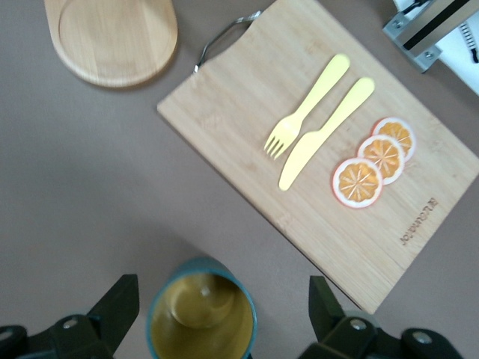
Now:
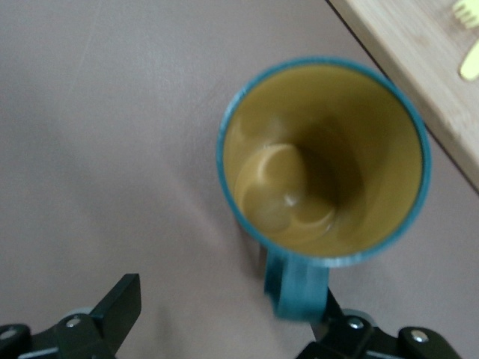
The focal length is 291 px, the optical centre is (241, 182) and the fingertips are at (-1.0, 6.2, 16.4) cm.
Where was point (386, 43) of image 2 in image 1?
[229, 175]
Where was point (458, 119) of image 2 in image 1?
[282, 219]
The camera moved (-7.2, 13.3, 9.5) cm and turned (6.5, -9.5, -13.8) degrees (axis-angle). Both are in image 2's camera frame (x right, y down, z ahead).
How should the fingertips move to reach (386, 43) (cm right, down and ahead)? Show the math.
Same point in image 1: (229, 175)
Lens distortion: small
With the camera's turn undone = (229, 175) rotated by (-6.5, 9.5, 13.8) degrees = (275, 211)
Parallax in y = 211 - 43 = 168 px
Pixels from centre = 211 - 182 = 29 px
Depth = (focal length * move down - pixels from centre * move ahead) / parallax = (291 * 13.3 - 29 * 9.5) / 168 = (3870.3 - 275.5) / 168 = 3594.8 / 168 = 21.4 cm
Right of the camera ~ 10.8 cm
Down from the camera ~ -10.4 cm
Offset = (right, down, depth) - fingertips = (10.8, -10.4, 21.4) - (-1.0, 6.2, 16.4) = (11.8, -16.6, 5.0) cm
Would closing now pinch that exact spot? no
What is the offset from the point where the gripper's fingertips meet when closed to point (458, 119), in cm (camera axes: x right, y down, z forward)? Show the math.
Same point in image 1: (282, 219)
Lens distortion: small
With the camera's turn undone = (282, 219) rotated by (-6.5, 9.5, 13.8) degrees = (319, 270)
Parallax in y = 270 - 119 = 151 px
Pixels from centre = 270 - 182 = 88 px
Depth = (focal length * move down - pixels from centre * move ahead) / parallax = (291 * 13.3 - 88 * 9.5) / 151 = (3870.3 - 836) / 151 = 3034.3 / 151 = 20.1 cm
Right of the camera = (x - centre x) * depth / focal length = (458 - 241) * 20.1 / 291 = 15.0 cm
Down from the camera = (y - centre y) * depth / focal length = (119 - 182) * 20.1 / 291 = -4.4 cm
Offset = (right, down, depth) - fingertips = (15.0, -4.4, 20.1) - (-1.0, 6.2, 16.4) = (16.0, -10.6, 3.7) cm
Would closing now pinch that exact spot? no
